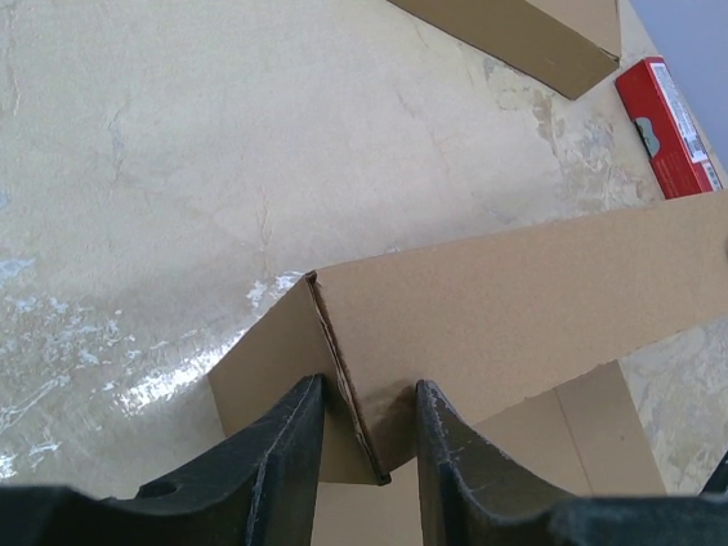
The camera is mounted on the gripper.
The off-center distance of the cardboard at [558, 37] from the gripper centerline is 16.2 cm to the right.
The forward offset of the cardboard at [558, 37] from the gripper's fingertips along the approach axis is 41.2 cm.
